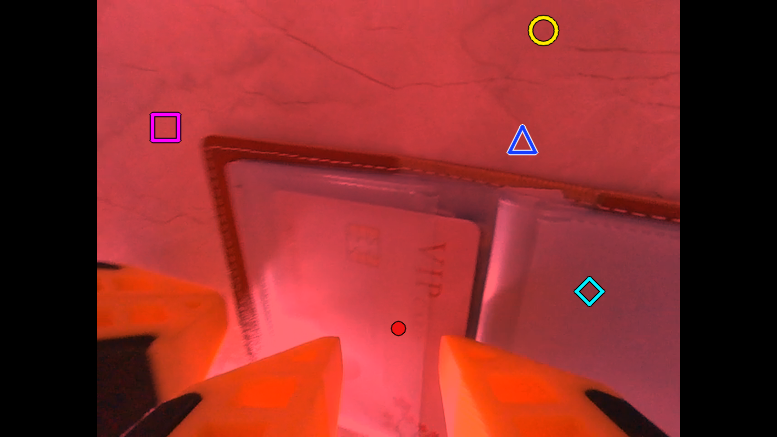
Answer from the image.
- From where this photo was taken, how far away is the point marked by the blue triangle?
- 7.4 cm.
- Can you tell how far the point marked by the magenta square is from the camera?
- 11.4 cm.
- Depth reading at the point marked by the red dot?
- 10.1 cm.
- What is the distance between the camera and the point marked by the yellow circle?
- 6.5 cm.
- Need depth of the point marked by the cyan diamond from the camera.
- 7.7 cm.
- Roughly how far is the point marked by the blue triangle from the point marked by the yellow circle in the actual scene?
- 2.0 cm.
